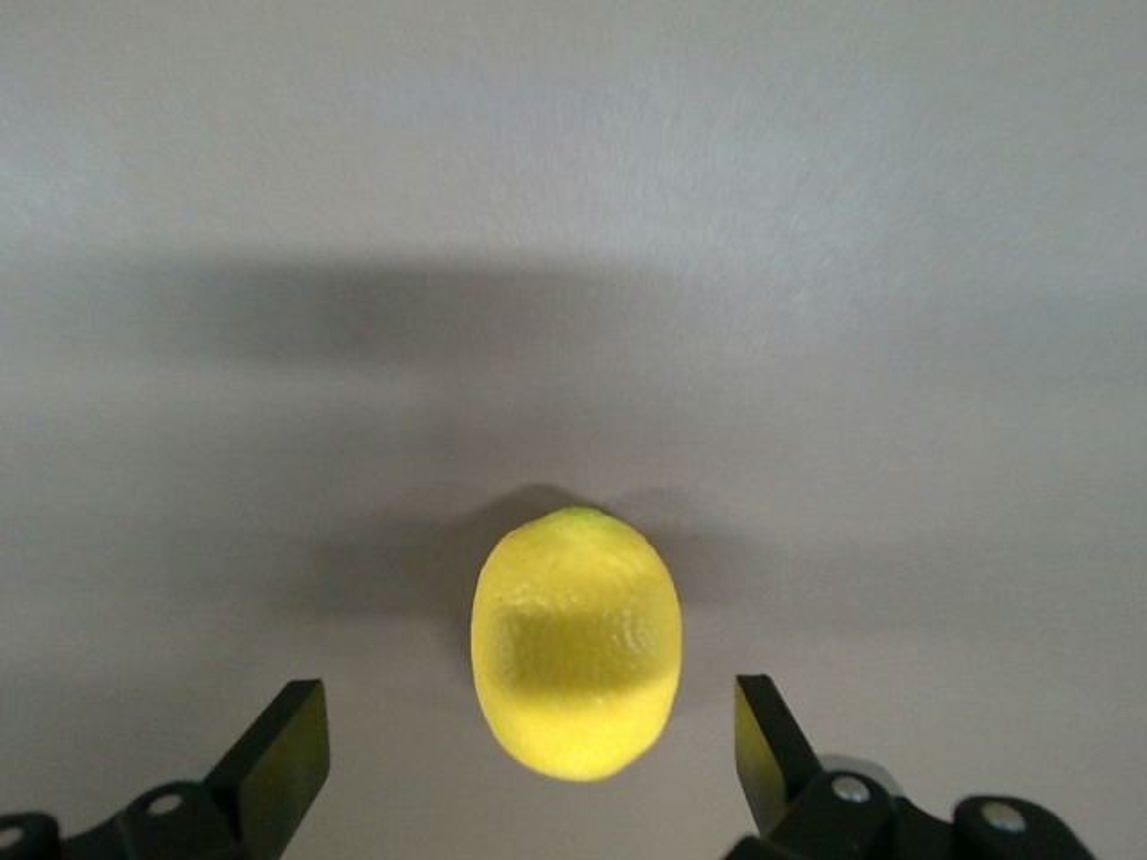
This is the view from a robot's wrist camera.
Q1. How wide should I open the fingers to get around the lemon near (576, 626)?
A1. Approx. 5.2 cm.

